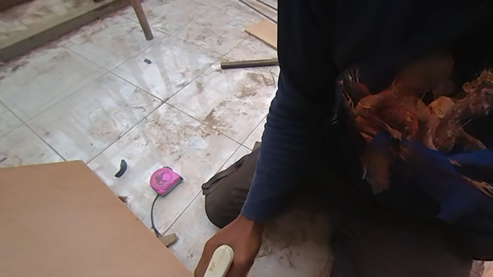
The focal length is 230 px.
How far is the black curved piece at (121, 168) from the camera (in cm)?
75.8
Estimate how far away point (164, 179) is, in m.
0.678
